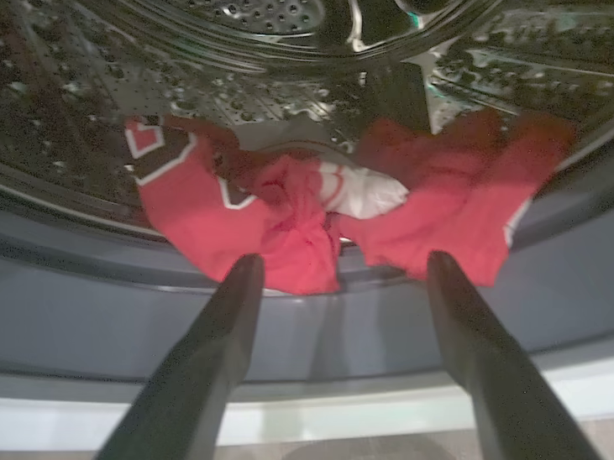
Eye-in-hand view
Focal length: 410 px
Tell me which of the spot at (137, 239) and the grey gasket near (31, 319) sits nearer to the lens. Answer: The grey gasket near (31, 319)
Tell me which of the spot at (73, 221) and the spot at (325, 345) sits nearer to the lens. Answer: The spot at (325, 345)
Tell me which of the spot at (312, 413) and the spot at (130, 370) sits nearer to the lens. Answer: The spot at (312, 413)
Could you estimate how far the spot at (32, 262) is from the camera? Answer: About 23.6 cm
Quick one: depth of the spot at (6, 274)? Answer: About 22.8 cm
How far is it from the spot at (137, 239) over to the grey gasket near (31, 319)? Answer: About 6.6 cm
